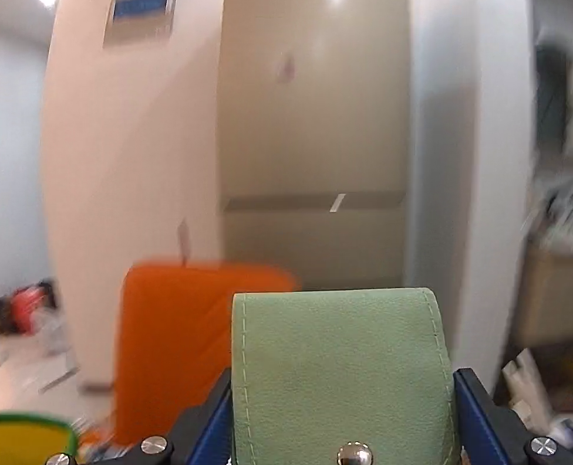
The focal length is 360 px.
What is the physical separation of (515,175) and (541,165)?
68.2cm

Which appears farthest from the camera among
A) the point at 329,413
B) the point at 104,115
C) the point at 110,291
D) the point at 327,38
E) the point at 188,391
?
the point at 110,291

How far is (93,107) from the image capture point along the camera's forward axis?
1.345 metres

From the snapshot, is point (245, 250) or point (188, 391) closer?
point (188, 391)

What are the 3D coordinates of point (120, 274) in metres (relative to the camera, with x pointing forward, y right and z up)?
(1.497, -0.752, -0.165)

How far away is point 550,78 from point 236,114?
156.8 centimetres

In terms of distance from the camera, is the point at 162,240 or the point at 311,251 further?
the point at 162,240

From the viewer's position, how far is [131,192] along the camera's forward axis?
142.9 cm

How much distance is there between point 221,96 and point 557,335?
5.136ft

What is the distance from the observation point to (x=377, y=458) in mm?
84

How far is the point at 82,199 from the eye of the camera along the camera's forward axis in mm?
1419

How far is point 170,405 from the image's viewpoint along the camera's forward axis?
1.871ft

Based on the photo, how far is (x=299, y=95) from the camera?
2.938 ft

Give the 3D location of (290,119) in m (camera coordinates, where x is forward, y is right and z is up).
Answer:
(0.906, 0.004, 0.294)

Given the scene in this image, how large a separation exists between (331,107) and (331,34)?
0.211m

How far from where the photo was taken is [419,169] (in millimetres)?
1481

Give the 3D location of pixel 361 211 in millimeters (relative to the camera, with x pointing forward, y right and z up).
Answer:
(963, 201, 59)

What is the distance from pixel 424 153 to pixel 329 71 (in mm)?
719

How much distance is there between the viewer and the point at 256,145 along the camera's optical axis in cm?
91.6

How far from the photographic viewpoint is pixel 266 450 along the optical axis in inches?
3.47

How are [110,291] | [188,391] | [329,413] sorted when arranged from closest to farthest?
[329,413] < [188,391] < [110,291]

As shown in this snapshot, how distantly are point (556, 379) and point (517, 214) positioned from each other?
3.850ft

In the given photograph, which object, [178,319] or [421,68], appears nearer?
[178,319]
